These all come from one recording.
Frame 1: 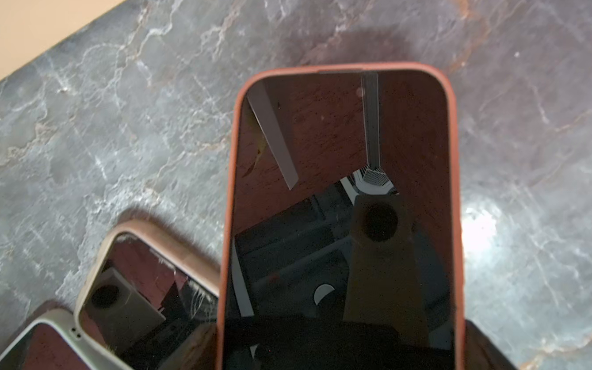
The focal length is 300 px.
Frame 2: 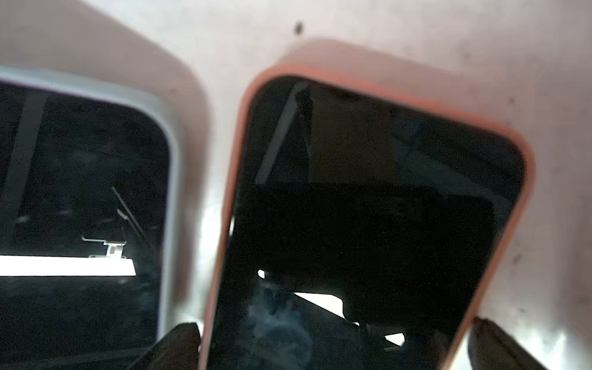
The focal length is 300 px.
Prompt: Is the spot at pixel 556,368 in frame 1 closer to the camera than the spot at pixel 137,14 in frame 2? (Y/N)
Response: N

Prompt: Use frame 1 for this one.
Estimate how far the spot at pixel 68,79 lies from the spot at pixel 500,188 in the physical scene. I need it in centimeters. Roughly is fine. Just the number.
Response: 21

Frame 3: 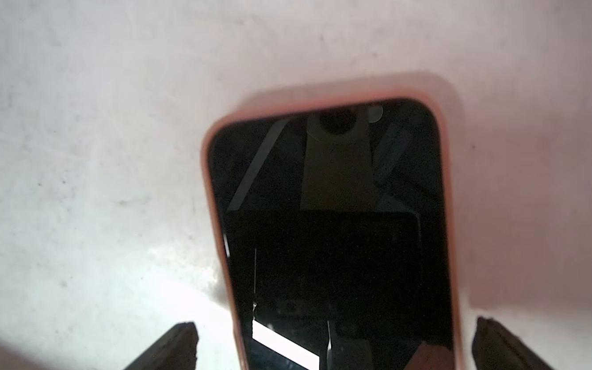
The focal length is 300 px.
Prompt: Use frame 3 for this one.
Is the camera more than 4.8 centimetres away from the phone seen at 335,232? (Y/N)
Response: Y

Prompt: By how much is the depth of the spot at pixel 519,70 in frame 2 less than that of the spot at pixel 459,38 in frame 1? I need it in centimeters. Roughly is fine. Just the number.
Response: 4

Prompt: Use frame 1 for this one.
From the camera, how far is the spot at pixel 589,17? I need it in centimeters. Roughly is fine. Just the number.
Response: 10

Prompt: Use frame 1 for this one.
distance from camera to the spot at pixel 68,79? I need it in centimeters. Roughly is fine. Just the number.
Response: 16

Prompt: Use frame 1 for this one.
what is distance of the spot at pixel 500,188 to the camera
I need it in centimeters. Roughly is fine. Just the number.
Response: 12

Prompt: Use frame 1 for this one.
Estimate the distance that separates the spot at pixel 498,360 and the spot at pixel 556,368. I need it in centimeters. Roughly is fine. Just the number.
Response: 11

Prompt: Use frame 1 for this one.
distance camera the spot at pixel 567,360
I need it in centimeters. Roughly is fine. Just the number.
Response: 13

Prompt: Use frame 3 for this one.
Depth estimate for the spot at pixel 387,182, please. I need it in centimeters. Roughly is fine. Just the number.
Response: 9

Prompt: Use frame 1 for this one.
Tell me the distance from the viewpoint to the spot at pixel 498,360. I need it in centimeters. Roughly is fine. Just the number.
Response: 7

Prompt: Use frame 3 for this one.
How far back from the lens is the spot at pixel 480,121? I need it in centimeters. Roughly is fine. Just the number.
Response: 9

